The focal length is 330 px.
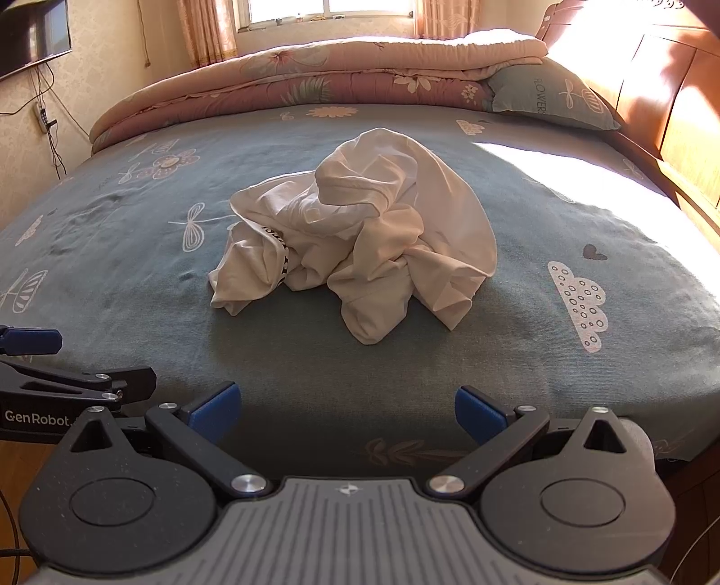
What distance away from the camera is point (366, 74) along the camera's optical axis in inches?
35.20

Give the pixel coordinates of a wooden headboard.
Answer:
[665,99]

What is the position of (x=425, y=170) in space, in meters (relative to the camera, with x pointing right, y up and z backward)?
(0.076, 0.135, -0.304)

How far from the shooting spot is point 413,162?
0.30m

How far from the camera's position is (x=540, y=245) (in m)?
0.37

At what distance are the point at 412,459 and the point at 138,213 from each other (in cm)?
58.1

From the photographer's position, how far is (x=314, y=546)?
4.3 cm

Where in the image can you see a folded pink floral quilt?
(314, 76)

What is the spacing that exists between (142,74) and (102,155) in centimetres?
163.1

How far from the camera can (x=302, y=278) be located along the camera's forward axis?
32.2 centimetres

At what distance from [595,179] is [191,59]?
292.9 cm

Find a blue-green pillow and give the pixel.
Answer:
(548, 94)

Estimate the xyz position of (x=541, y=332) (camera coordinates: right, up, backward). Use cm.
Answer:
(18.3, -2.3, -27.8)

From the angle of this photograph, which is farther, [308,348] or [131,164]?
[131,164]

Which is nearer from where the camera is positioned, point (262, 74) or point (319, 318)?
point (319, 318)

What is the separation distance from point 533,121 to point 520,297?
865 millimetres

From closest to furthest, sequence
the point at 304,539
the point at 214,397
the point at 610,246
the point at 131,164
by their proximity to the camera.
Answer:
the point at 304,539 → the point at 214,397 → the point at 610,246 → the point at 131,164

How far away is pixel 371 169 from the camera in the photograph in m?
0.28

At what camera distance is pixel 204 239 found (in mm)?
416

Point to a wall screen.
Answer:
(32, 32)

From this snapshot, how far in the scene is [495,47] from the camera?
0.76 meters
